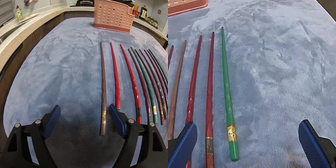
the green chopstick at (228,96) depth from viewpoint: 200 mm
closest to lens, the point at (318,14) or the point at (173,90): The point at (173,90)
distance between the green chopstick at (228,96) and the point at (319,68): 141 mm
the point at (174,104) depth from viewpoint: 193 mm
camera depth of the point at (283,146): 163 mm
